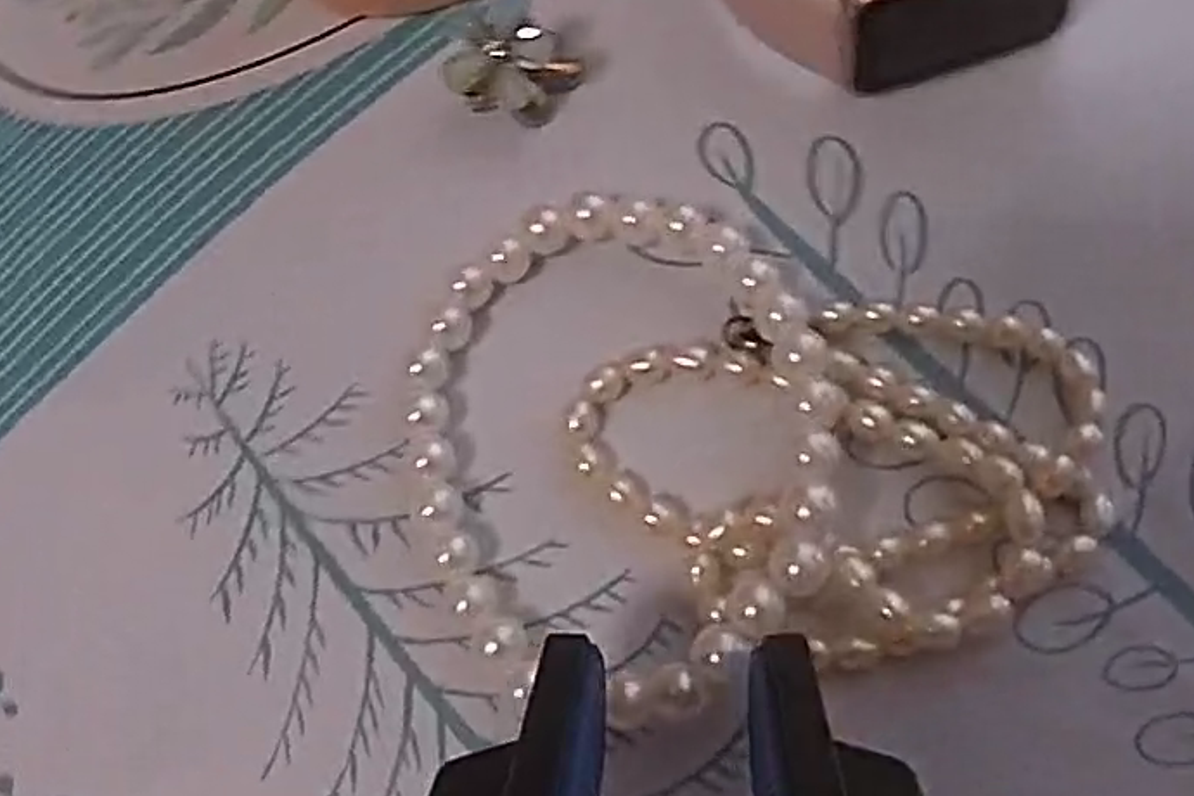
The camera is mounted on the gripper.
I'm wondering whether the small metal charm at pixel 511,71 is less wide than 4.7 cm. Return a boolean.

true

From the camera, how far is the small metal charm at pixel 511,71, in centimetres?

16.8 cm

